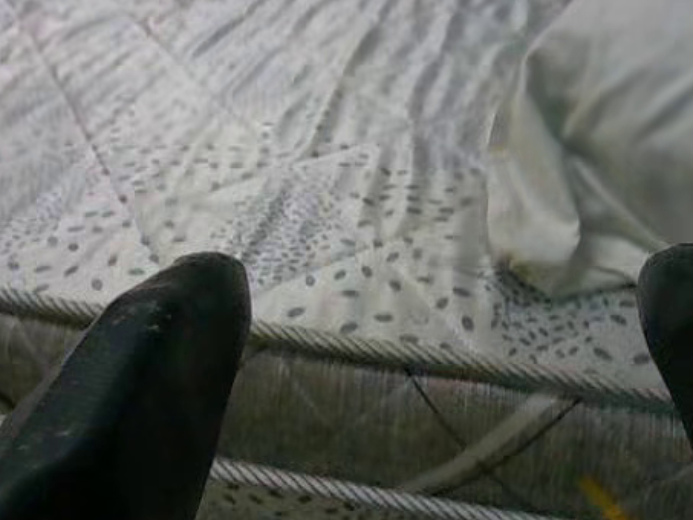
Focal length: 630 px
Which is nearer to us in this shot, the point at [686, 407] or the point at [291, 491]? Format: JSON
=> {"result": "point at [686, 407]"}
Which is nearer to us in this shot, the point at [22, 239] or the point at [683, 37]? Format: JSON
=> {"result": "point at [683, 37]"}
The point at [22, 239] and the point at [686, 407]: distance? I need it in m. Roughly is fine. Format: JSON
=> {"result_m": 0.37}
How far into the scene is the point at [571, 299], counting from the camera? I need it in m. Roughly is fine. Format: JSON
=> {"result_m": 0.30}
